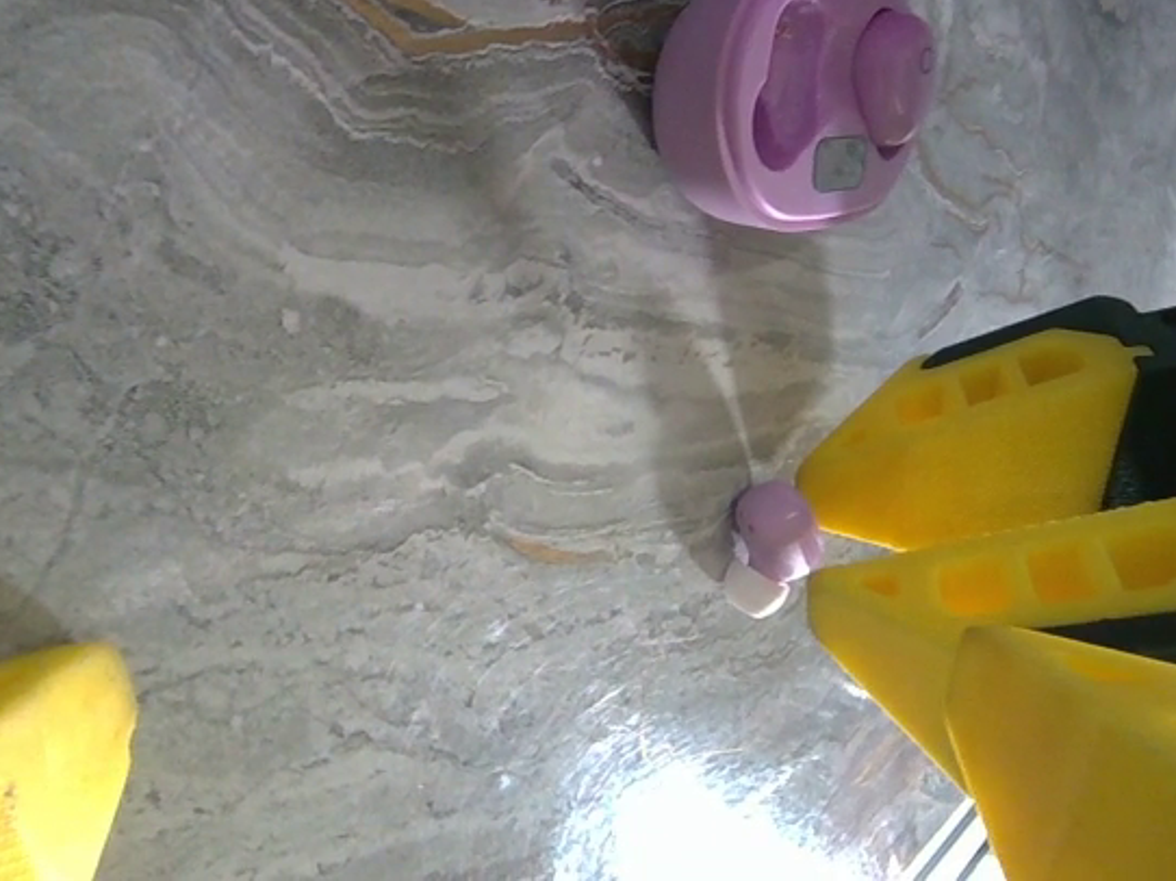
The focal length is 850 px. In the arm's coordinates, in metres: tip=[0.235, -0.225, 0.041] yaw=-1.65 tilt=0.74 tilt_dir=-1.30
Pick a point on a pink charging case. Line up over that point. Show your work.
Pink charging case: at (795, 68)
Spot straight below the gripper: (381, 582)
Gap right in the image ≈ 0.062 m
Gap up in the image ≈ 0.070 m
Image right, in the arm's axes = (cos(yaw), sin(yaw)) = (cos(-1.65), sin(-1.65)) = (-0.079, -0.997)
Image up, in the arm's axes = (-sin(yaw), cos(yaw)) = (0.997, -0.079)
Move = gap right × image right + gap up × image up = 0.062 × (-0.079, -0.997) + 0.070 × (0.997, -0.079) = (0.065, -0.067) m
New position = tip + move = (0.235, -0.225) + (0.065, -0.067) = (0.300, -0.292) m
Distance to move = √(0.065² + (-0.067)²) = 0.093 m
Lined up already (within 0.02 m)? 0.093 ≥ 0.02, so no
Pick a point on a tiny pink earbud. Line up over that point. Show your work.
Tiny pink earbud: at (895, 57)
Spot straight below the gripper: (381, 582)
Gap right in the image ≈ 0.082 m
Gap up in the image ≈ 0.073 m
Image right, in the arm's axes = (cos(yaw), sin(yaw)) = (cos(-1.65), sin(-1.65)) = (-0.079, -0.997)
Image up, in the arm's axes = (-sin(yaw), cos(yaw)) = (0.997, -0.079)
Move = gap right × image right + gap up × image up = 0.082 × (-0.079, -0.997) + 0.073 × (0.997, -0.079) = (0.066, -0.088) m
New position = tip + move = (0.235, -0.225) + (0.066, -0.088) = (0.301, -0.313) m
Distance to move = √(0.066² + (-0.088)²) = 0.110 m
Lined up already (within 0.02 m)? 0.110 ≥ 0.02, so no
